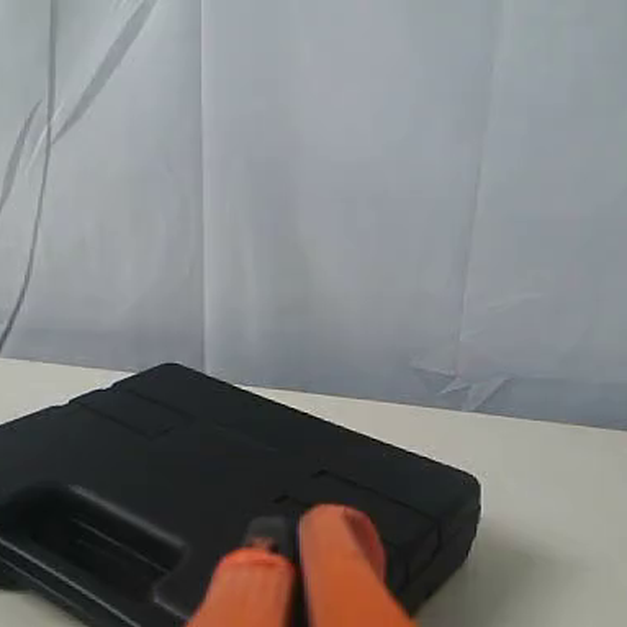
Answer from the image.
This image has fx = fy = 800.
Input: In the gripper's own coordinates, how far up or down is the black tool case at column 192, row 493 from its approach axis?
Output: Down by 14.4 cm.
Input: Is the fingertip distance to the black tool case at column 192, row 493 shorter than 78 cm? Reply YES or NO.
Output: YES.
